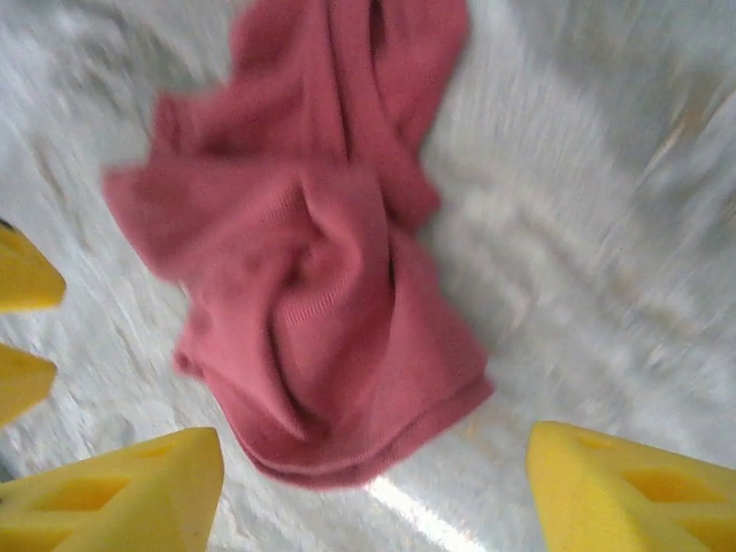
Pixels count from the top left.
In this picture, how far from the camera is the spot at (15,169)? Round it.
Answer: 35 cm
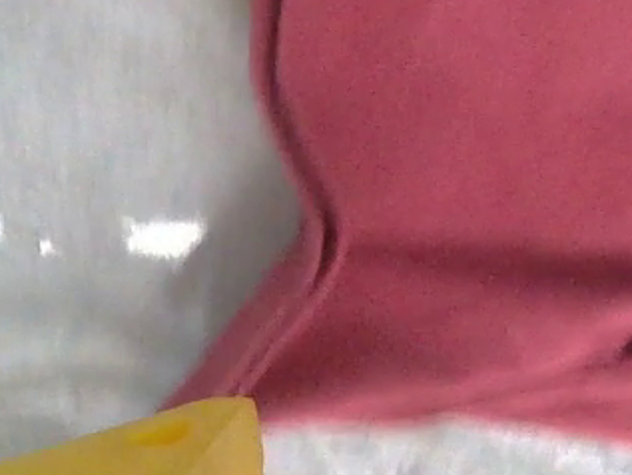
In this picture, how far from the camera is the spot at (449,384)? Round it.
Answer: 23 cm
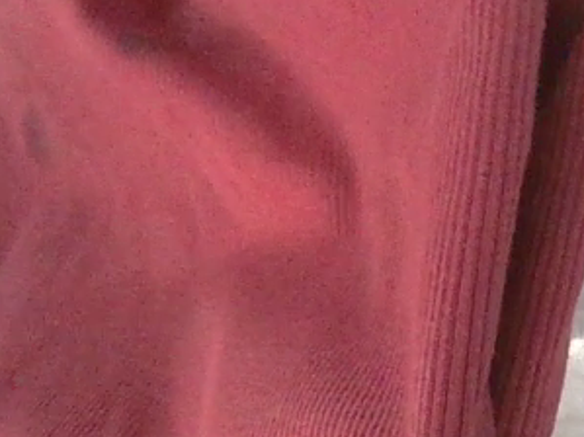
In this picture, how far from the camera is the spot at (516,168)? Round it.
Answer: 9 cm
